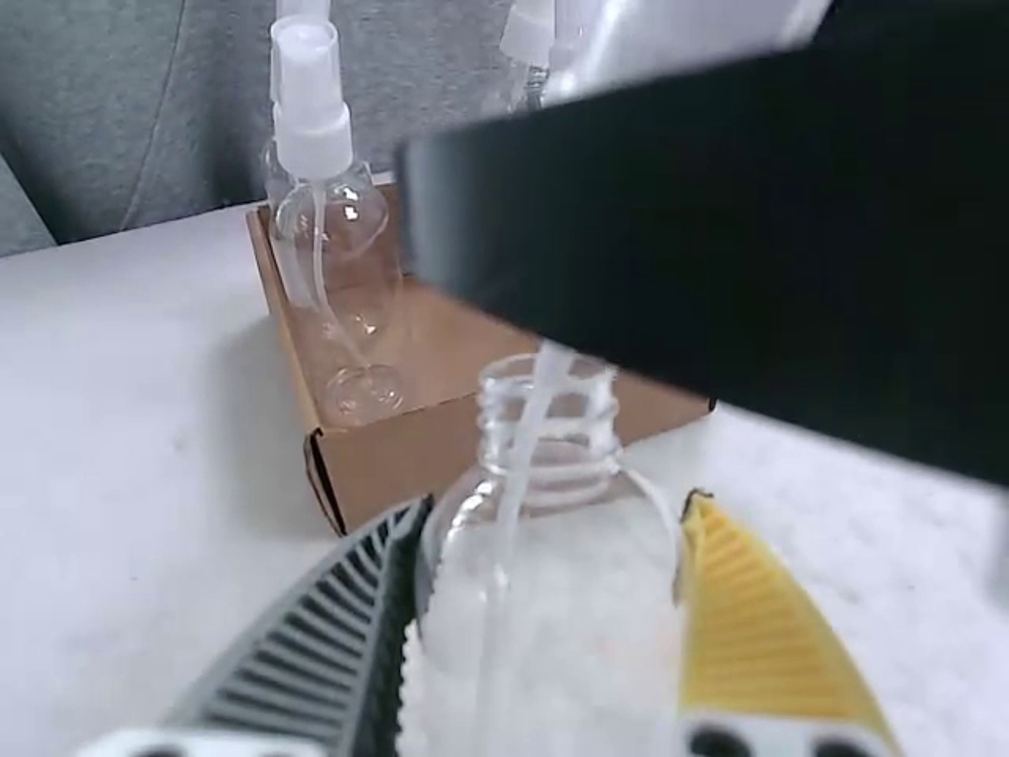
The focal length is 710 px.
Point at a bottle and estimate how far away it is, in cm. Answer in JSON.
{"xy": [338, 264], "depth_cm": 26.5}
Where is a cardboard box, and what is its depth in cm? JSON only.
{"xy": [366, 469], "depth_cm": 24.0}
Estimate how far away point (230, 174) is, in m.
0.446
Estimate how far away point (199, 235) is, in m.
0.427
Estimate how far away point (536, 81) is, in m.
0.292
